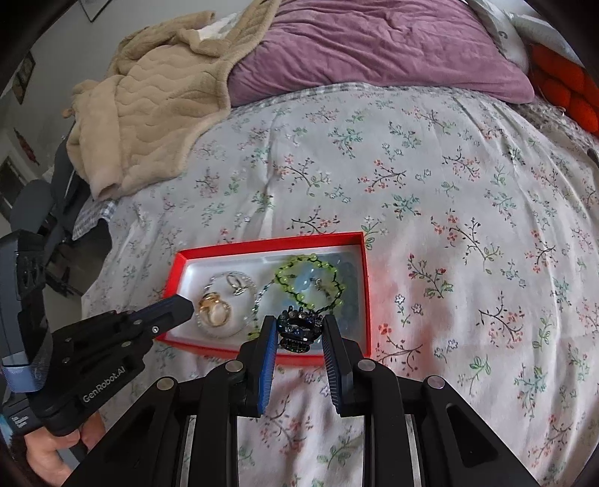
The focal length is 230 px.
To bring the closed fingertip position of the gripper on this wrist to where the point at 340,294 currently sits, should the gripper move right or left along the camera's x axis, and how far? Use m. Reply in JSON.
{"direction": "right", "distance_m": 0.027}

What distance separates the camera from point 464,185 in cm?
21.4

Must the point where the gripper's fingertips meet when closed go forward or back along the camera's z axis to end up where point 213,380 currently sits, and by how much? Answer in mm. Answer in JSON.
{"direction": "back", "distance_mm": 59}

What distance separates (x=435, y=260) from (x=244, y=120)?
0.398 meters

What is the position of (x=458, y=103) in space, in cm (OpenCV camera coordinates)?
(26.9, -27.3, 25.3)

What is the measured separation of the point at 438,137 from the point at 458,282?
206mm

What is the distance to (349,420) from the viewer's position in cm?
14.8

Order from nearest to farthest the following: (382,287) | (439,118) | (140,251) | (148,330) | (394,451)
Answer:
(394,451)
(148,330)
(382,287)
(439,118)
(140,251)

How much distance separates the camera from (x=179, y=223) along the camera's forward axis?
325mm

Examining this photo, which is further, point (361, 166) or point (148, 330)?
point (361, 166)

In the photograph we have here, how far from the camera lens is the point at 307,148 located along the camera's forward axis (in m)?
0.291

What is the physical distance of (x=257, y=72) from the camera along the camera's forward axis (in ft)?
1.319

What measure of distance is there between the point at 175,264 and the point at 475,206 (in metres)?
0.326

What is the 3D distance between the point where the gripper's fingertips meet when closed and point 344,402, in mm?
65

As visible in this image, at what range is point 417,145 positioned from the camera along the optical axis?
9.82 inches

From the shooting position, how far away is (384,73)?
34.9cm

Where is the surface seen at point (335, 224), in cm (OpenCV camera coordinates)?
(3.7, -4.1, 24.2)

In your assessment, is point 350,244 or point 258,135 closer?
point 350,244

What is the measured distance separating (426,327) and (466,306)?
43 mm

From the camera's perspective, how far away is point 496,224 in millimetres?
180

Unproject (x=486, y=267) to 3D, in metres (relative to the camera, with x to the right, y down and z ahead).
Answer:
(0.180, 0.004, 0.170)

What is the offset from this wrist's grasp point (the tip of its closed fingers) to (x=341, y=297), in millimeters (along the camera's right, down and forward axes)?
(29, -12, 34)

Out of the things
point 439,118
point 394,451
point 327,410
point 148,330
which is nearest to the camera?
point 394,451

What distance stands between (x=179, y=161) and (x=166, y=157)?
0.043 meters

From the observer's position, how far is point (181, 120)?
44.4 centimetres

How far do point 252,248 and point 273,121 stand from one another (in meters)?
0.258

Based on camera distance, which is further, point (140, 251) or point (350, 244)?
point (140, 251)
